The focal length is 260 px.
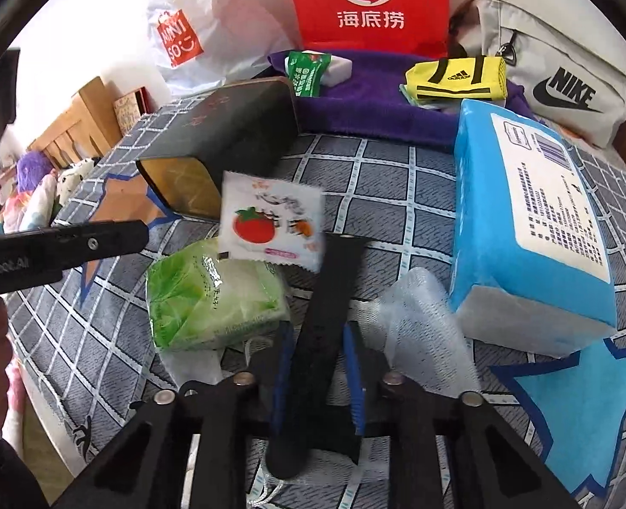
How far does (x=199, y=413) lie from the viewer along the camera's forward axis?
62 mm

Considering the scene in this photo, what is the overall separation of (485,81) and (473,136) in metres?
0.11

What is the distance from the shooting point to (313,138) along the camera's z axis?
0.727 ft

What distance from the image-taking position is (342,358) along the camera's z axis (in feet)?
0.38

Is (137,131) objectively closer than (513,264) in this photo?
No

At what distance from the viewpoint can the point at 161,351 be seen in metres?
0.11

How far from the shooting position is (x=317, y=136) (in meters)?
0.22

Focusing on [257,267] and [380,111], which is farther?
[380,111]

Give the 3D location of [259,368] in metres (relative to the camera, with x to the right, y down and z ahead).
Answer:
(-0.019, 0.040, 0.084)

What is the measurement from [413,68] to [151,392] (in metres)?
0.36

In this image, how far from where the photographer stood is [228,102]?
0.539 feet

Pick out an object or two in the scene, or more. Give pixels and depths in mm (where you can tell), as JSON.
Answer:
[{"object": "black strap", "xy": [335, 288], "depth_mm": 137}, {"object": "green tissue pack", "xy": [211, 296], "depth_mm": 123}, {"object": "purple towel", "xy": [356, 109], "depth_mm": 192}, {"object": "clear mesh bag", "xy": [424, 313]}, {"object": "green packet", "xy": [309, 73], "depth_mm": 258}, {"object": "white tomato-print packet", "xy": [273, 224], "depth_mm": 133}]

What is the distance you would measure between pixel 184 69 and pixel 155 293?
0.40 m

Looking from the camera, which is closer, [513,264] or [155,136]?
[513,264]

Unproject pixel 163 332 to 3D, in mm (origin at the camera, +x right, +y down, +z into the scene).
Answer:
(-77, 39, 114)

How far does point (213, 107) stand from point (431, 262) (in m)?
0.18

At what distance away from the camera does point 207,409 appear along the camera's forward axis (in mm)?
62

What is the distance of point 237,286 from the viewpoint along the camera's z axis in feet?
0.40
